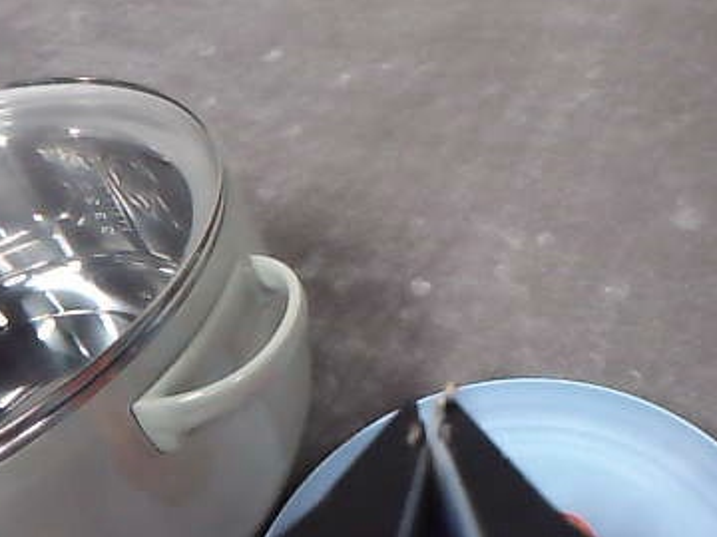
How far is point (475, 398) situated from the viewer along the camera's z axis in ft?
1.245

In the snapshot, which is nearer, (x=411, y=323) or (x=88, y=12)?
(x=411, y=323)

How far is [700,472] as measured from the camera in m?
0.336

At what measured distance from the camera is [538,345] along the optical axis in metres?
0.422

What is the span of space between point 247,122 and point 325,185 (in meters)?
0.112

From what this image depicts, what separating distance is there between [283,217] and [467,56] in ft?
0.644

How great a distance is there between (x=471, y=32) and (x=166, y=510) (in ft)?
1.514

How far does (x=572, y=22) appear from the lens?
637 mm

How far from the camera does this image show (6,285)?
0.438 metres

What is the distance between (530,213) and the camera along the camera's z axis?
1.620 feet

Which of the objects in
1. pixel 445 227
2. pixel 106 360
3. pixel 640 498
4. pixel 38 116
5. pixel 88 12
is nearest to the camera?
pixel 106 360

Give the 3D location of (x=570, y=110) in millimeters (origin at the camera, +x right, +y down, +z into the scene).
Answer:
(134, -101, 559)

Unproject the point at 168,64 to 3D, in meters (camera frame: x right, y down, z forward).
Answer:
(-0.152, -0.165, 0.736)

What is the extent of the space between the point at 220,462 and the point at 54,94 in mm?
195

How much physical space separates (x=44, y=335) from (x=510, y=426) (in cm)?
22.8

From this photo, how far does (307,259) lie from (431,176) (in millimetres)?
94

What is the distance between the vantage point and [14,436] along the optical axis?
0.881 ft

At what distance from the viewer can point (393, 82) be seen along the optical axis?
0.635 m

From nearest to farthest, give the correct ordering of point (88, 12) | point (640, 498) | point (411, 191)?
point (640, 498), point (411, 191), point (88, 12)

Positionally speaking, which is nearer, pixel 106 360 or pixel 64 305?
pixel 106 360

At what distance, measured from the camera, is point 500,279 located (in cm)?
46.2

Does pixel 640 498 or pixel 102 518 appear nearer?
pixel 102 518

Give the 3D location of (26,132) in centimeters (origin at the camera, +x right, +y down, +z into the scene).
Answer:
(-14.8, -6.1, 41.7)
